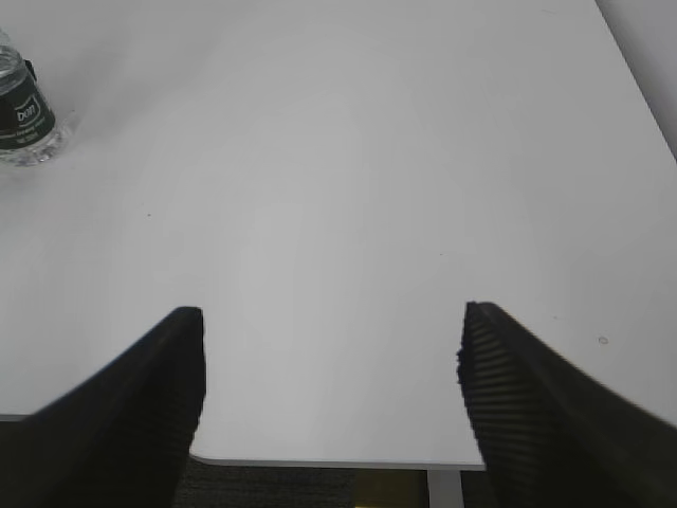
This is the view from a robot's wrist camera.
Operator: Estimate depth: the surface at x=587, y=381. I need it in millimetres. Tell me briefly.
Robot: The range from the camera to the surface at x=587, y=381 is 86 mm.
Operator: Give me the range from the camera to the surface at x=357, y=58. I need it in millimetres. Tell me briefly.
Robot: In this image, the depth of the surface at x=357, y=58 is roughly 571 mm.
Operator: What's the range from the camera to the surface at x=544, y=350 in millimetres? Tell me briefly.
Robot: The surface at x=544, y=350 has a depth from the camera of 95 mm.
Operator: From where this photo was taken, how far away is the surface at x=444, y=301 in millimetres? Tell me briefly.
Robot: The surface at x=444, y=301 is at a depth of 396 mm.
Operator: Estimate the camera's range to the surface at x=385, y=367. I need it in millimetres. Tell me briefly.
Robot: The estimated depth of the surface at x=385, y=367 from the camera is 365 mm.
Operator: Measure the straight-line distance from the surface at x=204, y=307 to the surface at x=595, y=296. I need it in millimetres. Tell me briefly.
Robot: The surface at x=595, y=296 lies at a distance from the surface at x=204, y=307 of about 298 mm.
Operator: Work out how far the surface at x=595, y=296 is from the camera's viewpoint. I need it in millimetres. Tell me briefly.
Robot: The surface at x=595, y=296 sits 402 mm from the camera.
